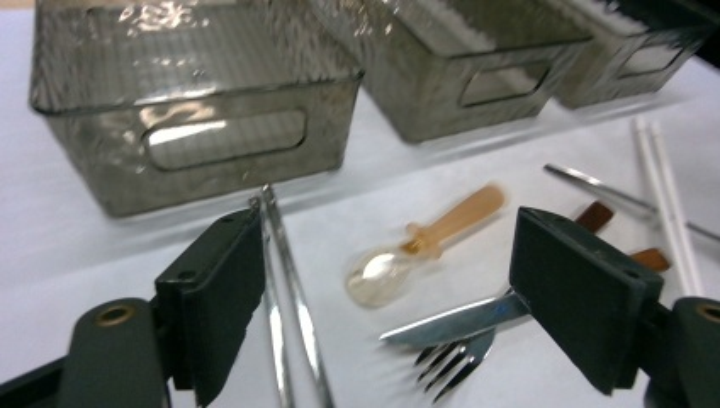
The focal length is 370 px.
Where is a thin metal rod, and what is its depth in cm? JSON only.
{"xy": [269, 194], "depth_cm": 23.6}
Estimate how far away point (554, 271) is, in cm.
8.2
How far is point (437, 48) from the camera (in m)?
0.390
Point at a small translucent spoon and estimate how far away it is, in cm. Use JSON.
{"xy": [376, 277], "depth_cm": 21.3}
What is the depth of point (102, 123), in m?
0.160
